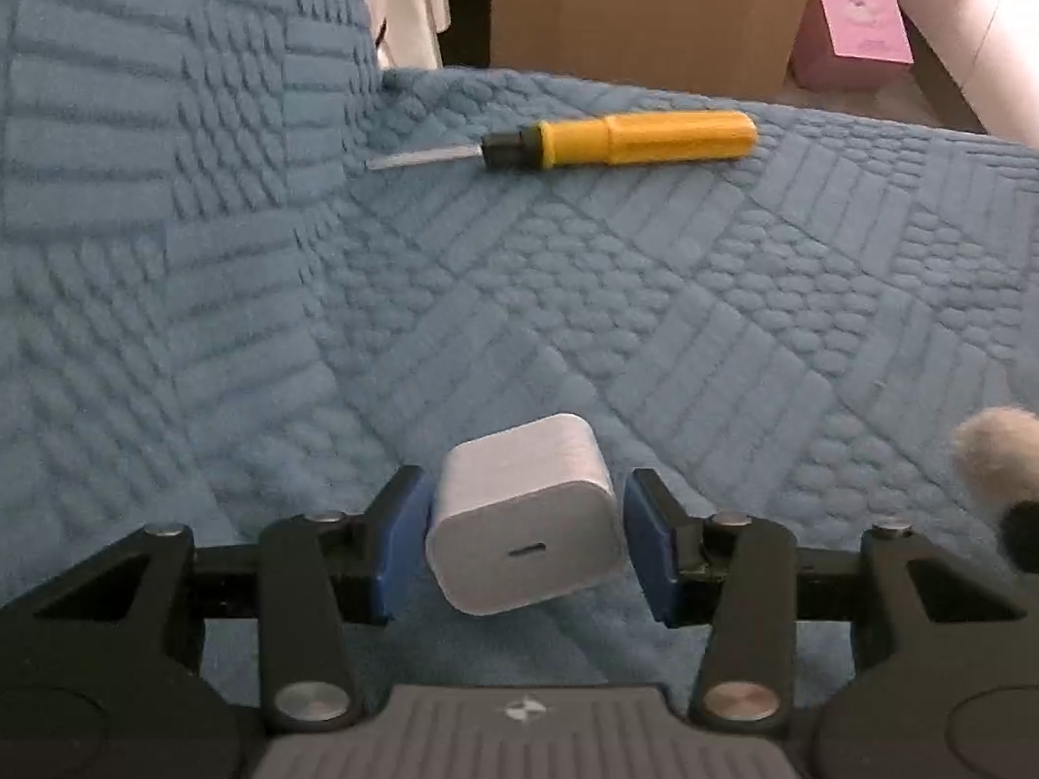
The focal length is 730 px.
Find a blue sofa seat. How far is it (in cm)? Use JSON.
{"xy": [773, 309], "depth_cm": 25.1}
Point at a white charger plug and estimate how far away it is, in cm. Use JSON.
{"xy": [519, 532], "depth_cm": 13.9}
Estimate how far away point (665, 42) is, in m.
0.885
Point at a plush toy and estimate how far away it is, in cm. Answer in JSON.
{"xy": [1014, 457], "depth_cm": 15.9}
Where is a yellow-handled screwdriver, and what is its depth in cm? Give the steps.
Pixel: (625, 139)
Edges: (416, 150), (757, 132)
Apparent size = √((757 - 416)² + (150 - 132)²) = 341 px
Physical size ≈ 14.4 cm
Distance from the camera = focal length × physical size / apparent size = 730 × 14.4 / 341 = 30.8 cm
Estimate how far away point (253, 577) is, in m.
0.089
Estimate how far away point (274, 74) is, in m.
0.217
